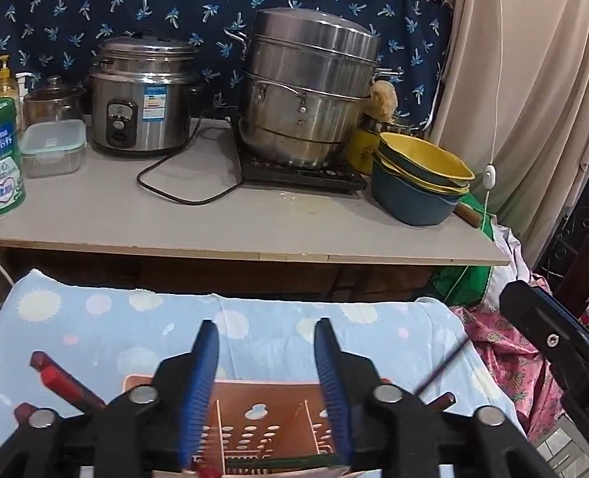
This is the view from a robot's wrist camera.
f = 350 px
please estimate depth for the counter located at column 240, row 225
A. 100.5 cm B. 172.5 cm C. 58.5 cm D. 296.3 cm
C
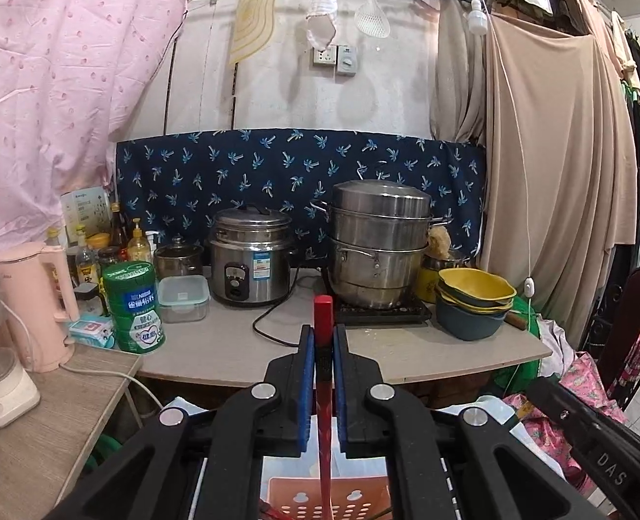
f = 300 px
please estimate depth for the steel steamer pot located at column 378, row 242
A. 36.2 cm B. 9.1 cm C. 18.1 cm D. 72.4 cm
D
